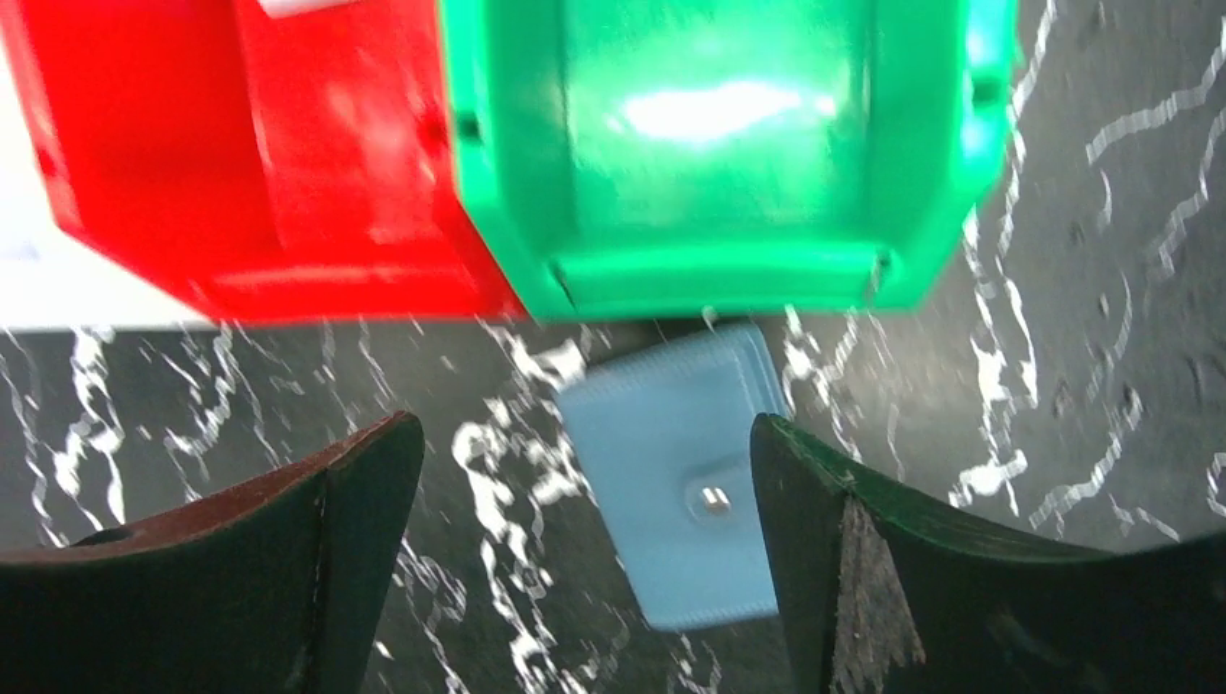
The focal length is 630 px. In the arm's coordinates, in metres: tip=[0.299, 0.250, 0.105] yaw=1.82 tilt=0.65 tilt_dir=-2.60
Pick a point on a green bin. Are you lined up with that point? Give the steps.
Green bin: at (725, 145)
Spot straight below the gripper: (641, 340)
Gap right in the picture ≈ 0.028 m
Gap up in the picture ≈ 0.070 m
Picture right, in the arm's axes = (cos(yaw), sin(yaw)) = (cos(1.82), sin(1.82)) = (-0.247, 0.969)
Picture up, in the arm's axes = (-sin(yaw), cos(yaw)) = (-0.969, -0.247)
Move = gap right × picture right + gap up × picture up = 0.028 × (-0.247, 0.969) + 0.070 × (-0.969, -0.247) = (-0.075, 0.010) m
New position = tip + move = (0.299, 0.250) + (-0.075, 0.010) = (0.224, 0.260) m
Length of the move = √((-0.075)² + 0.010²) = 0.076 m
Lined up (within 0.02 m)? 0.076 ≥ 0.02, so no
